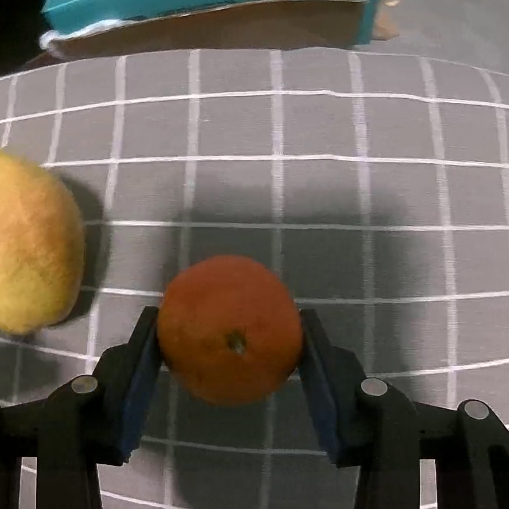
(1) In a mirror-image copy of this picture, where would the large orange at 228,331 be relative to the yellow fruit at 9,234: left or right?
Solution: left
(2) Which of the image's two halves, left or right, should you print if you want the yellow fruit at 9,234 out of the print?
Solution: right
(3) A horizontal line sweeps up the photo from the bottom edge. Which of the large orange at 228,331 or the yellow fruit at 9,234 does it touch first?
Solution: the large orange
